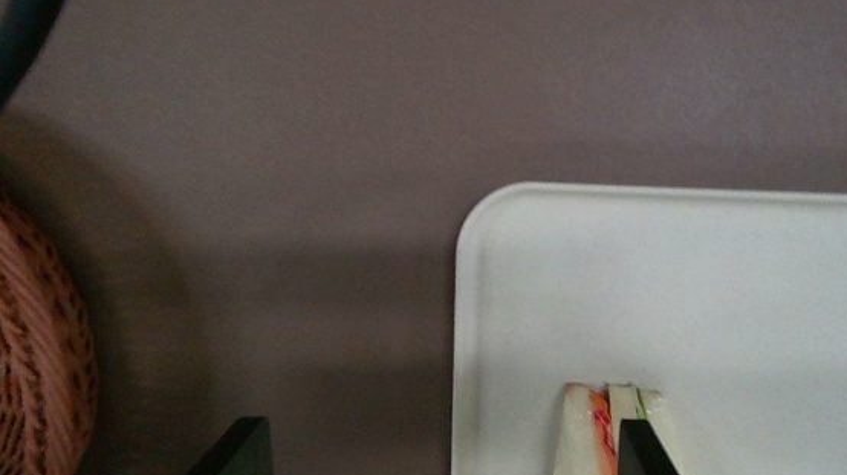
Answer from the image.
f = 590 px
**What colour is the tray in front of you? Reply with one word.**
White

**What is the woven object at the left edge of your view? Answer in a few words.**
A wicker basket

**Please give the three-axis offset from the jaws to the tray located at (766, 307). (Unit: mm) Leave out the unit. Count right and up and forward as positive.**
139, 2, 110

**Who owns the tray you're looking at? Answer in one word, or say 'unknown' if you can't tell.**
Unknown

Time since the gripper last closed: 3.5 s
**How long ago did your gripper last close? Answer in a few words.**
3.5 seconds ago

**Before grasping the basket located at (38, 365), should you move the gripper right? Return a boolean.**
false

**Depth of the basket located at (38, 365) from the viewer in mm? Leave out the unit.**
246

